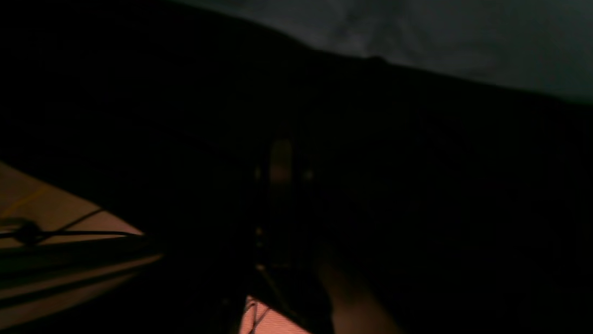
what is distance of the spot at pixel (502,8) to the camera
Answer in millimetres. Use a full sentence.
From the viewpoint of this photo, the spot at pixel (502,8) is 221 mm away.

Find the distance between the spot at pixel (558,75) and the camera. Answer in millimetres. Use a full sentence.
Looking through the camera, the spot at pixel (558,75) is about 209 mm away.

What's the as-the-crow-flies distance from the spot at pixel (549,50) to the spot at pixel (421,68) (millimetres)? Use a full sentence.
The spot at pixel (421,68) lies at a distance from the spot at pixel (549,50) of about 85 mm.

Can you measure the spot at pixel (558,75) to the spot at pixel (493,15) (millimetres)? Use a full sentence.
The spot at pixel (558,75) and the spot at pixel (493,15) sit about 61 mm from each other.

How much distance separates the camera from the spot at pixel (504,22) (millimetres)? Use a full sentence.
The depth of the spot at pixel (504,22) is 220 mm.

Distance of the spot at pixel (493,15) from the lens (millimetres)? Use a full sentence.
The range from the camera to the spot at pixel (493,15) is 222 mm.

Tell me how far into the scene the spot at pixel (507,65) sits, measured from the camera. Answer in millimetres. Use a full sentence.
The picture puts the spot at pixel (507,65) at a depth of 215 mm.

